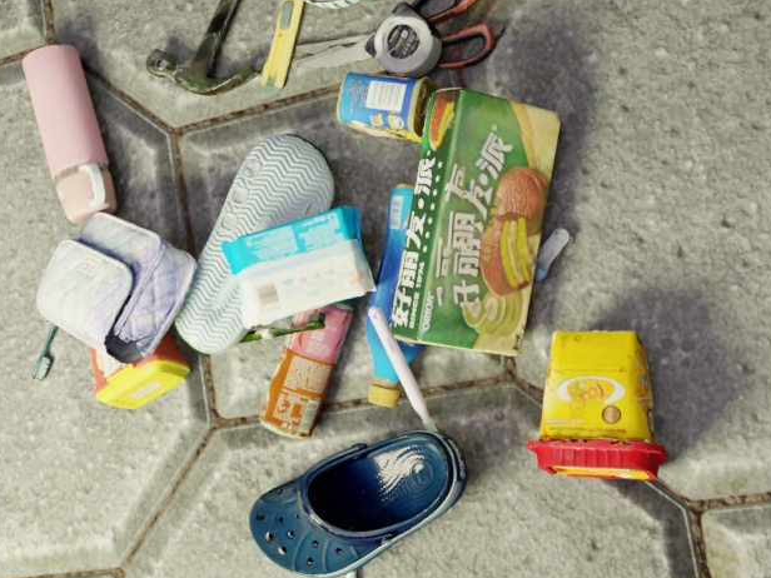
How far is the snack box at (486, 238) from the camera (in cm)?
108.6
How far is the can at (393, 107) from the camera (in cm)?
113.6
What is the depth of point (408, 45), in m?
1.137
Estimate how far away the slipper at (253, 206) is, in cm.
119.5
